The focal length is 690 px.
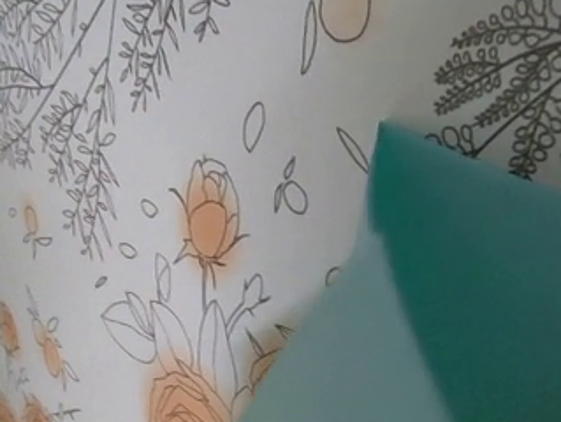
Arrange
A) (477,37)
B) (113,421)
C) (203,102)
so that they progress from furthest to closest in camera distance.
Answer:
1. (113,421)
2. (203,102)
3. (477,37)

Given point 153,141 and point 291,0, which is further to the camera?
point 153,141

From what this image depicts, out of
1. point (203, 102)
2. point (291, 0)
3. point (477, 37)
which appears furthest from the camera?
point (203, 102)

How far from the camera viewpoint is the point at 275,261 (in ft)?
0.368

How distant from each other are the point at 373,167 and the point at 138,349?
87mm

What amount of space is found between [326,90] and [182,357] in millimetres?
69

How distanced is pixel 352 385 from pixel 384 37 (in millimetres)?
45

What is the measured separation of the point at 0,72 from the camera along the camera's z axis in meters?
0.193

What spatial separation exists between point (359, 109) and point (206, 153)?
0.037 m

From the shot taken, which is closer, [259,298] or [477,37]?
[477,37]

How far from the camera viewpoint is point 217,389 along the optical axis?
0.434 ft

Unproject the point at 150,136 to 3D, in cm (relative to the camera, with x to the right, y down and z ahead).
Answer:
(-2.6, -1.4, 13.6)

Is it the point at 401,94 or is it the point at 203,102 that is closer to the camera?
the point at 401,94

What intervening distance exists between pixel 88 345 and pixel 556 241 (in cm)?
13.7

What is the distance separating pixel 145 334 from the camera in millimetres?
152

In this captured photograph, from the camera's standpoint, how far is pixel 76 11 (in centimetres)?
15.1

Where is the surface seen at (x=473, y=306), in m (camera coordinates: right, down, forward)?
(0.022, 0.011, 0.079)

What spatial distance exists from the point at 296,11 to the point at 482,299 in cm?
4.9

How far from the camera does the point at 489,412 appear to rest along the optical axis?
77 mm

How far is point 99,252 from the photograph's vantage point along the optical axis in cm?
16.4

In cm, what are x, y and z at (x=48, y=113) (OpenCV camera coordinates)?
(-5.8, -2.4, 17.2)

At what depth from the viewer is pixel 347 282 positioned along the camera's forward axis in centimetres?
9.7

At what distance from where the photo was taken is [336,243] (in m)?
0.101
